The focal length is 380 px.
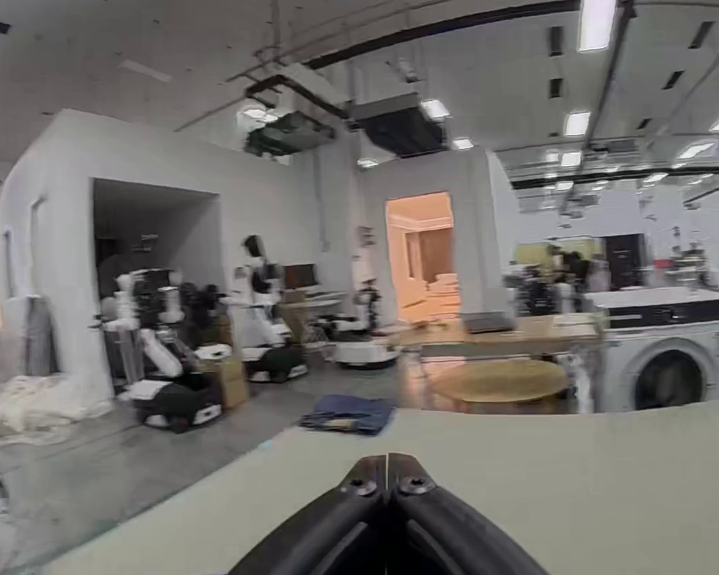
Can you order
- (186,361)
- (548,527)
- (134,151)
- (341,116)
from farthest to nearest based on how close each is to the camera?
(341,116)
(134,151)
(186,361)
(548,527)

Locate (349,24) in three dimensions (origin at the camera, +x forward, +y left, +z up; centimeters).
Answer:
(538.1, 21.0, 434.9)

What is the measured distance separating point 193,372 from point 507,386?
2354 mm

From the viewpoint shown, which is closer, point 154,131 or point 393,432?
point 393,432

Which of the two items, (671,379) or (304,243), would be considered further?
(304,243)

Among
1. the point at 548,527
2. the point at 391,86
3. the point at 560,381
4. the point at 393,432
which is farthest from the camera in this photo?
the point at 391,86

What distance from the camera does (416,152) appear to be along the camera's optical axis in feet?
21.643

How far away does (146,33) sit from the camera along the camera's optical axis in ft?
15.836

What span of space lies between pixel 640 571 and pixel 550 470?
37.9 centimetres

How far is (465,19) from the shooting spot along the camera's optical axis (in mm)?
3470

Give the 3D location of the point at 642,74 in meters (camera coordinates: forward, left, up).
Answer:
(6.225, -6.351, 4.908)

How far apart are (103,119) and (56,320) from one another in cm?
224.2

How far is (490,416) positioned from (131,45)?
7.414 meters

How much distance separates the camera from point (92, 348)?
10.850 feet

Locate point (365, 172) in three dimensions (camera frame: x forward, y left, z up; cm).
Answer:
(706.6, -10.9, 219.1)

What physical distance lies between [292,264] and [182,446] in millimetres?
4132

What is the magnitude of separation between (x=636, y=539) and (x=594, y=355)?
46.59 inches

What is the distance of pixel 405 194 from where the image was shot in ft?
22.493

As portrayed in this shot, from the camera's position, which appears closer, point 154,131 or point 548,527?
point 548,527

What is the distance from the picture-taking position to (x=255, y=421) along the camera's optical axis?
9.367ft

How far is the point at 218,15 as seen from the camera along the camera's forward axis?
4813mm

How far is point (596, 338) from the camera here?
1376mm

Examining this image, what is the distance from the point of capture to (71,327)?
3.130 meters
